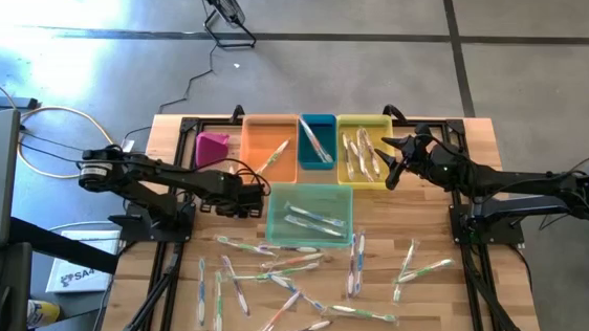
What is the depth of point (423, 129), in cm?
85.1
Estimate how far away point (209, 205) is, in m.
0.97
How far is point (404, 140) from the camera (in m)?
0.86
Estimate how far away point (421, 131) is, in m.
0.85
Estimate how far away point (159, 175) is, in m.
0.71
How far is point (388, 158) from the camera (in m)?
0.86
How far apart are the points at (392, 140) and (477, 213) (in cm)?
30.6
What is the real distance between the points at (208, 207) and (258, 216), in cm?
14.8
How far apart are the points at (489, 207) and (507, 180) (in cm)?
16.5
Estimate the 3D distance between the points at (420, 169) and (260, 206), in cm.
45.9
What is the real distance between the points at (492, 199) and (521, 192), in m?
0.15
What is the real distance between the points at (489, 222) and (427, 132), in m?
0.31
